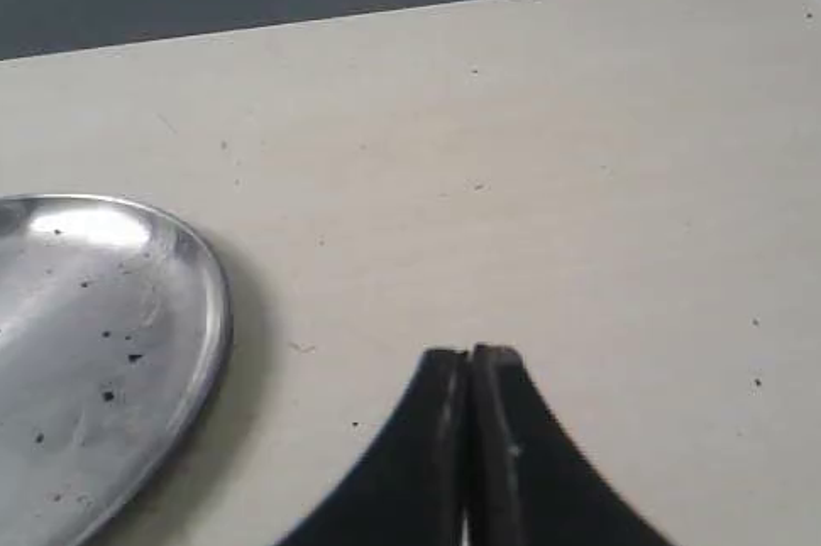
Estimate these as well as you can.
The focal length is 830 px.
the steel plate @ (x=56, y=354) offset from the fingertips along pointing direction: 8.8 inches.
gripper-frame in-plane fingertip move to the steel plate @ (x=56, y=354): 7.2 inches left, 5.0 inches down.
